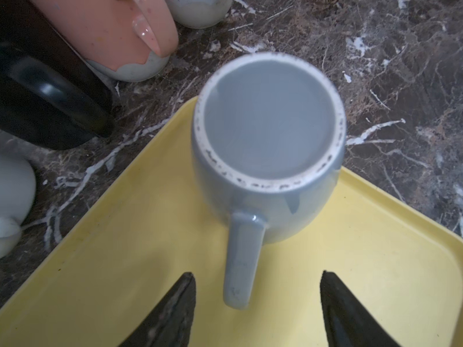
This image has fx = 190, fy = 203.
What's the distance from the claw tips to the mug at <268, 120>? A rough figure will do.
About 0.07m.
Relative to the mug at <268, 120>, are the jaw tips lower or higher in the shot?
Lower.
